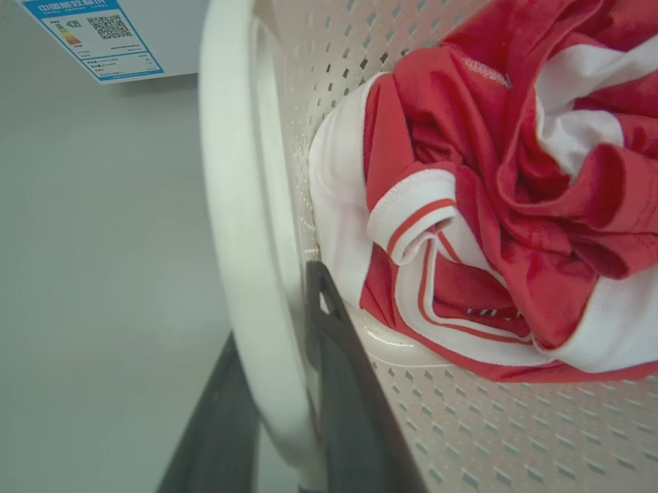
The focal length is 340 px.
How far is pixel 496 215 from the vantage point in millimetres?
165

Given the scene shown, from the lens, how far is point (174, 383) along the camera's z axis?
9.09 inches

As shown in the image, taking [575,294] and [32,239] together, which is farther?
[32,239]

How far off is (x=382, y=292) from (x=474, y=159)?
0.078m

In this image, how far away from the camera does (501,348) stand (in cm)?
17.5

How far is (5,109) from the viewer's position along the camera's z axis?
0.226 m

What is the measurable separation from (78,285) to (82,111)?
0.439 ft

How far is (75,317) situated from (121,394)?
68 millimetres

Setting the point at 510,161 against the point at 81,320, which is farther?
the point at 81,320

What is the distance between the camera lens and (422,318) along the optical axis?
0.173m

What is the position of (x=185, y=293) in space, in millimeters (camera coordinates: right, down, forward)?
(-107, 35, 239)

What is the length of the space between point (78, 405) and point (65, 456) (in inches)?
1.52

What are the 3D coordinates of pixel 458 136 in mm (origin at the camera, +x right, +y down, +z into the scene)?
(61, -52, 167)

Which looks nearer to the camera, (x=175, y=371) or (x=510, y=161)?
(x=510, y=161)

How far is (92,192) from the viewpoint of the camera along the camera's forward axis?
0.233 m

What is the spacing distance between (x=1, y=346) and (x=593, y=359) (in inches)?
14.40

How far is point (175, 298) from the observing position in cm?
23.7

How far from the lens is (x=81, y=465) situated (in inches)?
8.33

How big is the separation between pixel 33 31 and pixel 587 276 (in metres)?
0.402

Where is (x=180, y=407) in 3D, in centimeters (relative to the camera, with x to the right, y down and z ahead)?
(-10.9, 11.9, 23.0)

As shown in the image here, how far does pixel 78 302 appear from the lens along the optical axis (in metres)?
0.225
